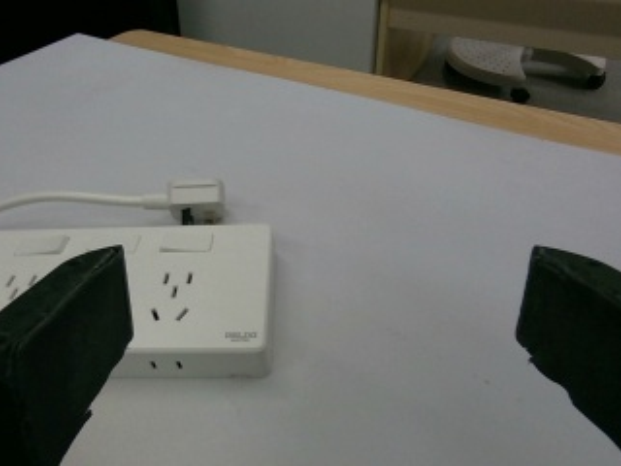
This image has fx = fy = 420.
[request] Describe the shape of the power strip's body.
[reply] The power strip's body is a flat rectangular box with slightly rounded corners.
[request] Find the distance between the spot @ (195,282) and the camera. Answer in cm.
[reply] ~21.8 centimeters
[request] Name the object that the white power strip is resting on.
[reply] A table with a white surface
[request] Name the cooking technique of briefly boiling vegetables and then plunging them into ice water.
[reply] Blanching
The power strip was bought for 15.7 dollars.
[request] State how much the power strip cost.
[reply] The power strip cost 15.7 dollars.
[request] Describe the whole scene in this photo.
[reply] A white power strip lies on a white tabletop with a wooden edge, and a white plug with a cable sits just behind it. Two dark gripper fingers reach in from the left and right sides. In the background there is wooden furniture and what looks like the base of a wheeled chair.
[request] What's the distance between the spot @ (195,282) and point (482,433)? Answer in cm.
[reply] ~15.1 centimeters
